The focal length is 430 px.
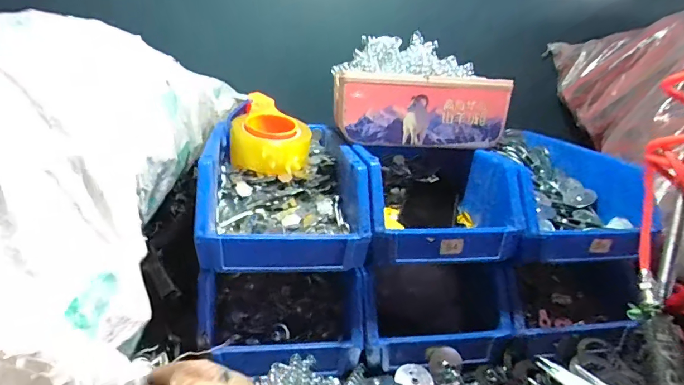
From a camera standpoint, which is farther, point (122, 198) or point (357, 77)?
point (357, 77)

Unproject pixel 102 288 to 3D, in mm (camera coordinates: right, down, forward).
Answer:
(-222, 89, 396)

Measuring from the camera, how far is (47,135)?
1.360 feet

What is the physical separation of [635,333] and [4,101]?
2.326 feet

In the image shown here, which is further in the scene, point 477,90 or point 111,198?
point 477,90

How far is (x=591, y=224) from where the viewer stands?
607mm

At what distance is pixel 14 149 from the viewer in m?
0.388

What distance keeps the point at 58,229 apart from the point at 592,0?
41.90 inches

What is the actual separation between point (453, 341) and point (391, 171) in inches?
12.79

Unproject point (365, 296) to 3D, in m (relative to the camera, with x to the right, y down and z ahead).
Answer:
(0.030, 0.132, 0.543)

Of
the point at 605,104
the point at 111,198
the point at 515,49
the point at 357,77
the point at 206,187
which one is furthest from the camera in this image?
the point at 515,49

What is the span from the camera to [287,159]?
632mm

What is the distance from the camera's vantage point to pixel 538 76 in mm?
1052

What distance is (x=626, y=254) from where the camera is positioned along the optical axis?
1.816 ft

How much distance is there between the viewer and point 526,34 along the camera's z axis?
3.345 ft

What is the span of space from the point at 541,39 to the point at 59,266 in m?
1.064

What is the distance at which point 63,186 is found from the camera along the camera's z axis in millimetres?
393

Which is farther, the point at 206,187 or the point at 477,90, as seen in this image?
the point at 477,90

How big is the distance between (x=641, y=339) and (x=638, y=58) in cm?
64.0

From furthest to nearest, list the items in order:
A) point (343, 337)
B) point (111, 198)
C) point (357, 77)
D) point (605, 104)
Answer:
point (605, 104), point (357, 77), point (343, 337), point (111, 198)

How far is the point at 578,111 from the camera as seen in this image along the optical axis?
98.6 centimetres

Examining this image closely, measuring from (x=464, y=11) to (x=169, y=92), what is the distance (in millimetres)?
761

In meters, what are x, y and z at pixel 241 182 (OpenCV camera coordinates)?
(-0.143, -0.014, 0.606)
